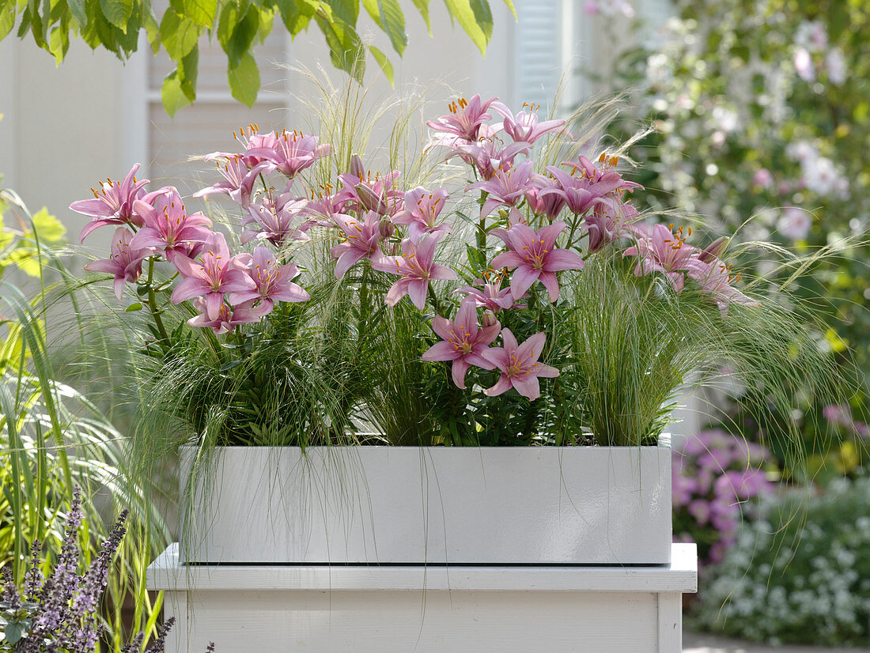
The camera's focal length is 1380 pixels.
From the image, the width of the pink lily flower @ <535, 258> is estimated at 0.14 m.
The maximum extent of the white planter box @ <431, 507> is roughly 0.75 m.
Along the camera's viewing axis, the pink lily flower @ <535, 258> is 2.10 m out.
